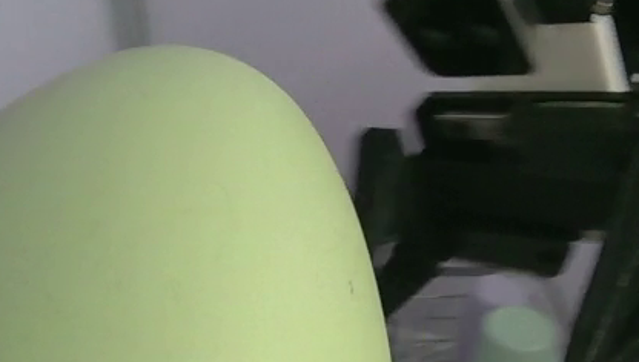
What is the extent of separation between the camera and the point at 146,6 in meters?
0.752

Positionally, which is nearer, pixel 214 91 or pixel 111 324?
pixel 111 324

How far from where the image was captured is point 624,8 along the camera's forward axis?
0.865 ft

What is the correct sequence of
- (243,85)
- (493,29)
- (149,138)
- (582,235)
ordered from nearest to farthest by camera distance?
(149,138), (243,85), (493,29), (582,235)

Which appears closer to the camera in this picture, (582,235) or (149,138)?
(149,138)

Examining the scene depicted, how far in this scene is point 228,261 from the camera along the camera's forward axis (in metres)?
0.081

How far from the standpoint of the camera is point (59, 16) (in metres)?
0.661

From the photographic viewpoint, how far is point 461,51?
211 millimetres

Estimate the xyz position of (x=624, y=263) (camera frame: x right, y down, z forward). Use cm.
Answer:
(8.2, 2.2, 17.3)

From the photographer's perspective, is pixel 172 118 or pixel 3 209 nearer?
pixel 3 209

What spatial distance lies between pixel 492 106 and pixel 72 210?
18.5 centimetres

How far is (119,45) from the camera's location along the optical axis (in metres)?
0.762

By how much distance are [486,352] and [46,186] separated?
52.3 cm

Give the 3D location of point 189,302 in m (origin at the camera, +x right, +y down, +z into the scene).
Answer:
(-0.014, 0.014, 0.074)

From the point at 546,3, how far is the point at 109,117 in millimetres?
143

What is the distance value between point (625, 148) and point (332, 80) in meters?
0.546

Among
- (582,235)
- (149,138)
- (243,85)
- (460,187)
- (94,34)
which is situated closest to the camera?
(149,138)

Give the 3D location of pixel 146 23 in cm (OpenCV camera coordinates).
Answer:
(-18.9, -17.2, 75.7)

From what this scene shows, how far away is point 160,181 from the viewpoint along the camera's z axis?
0.089 m

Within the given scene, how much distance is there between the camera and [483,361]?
22.06 inches

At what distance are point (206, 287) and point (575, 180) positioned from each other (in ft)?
0.568

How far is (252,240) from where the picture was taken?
8.6 centimetres

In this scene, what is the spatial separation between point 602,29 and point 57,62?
581 millimetres
